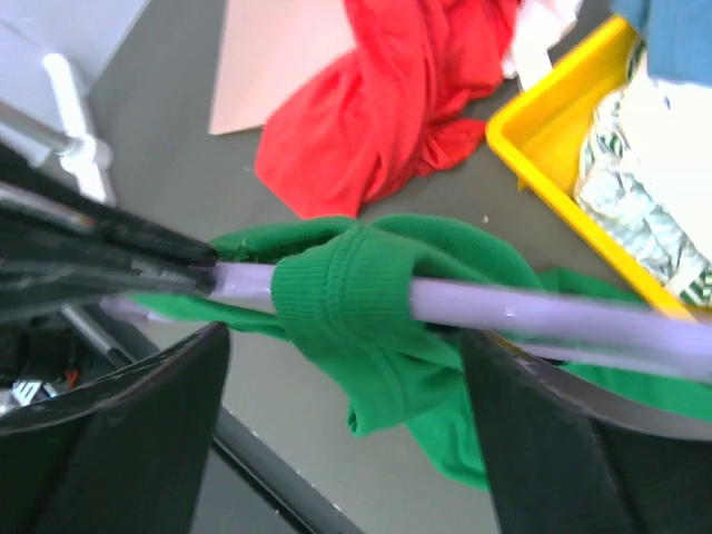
Q1. Which direction, right or left, would you tug the yellow bin located at (537, 132) to get it farther from the middle of the image?
A1. Right.

Q2. If you cut the photo in half but wanted to keep the part of the yellow bin located at (537, 132), which half would you throw away, left or right?
A2. Left.

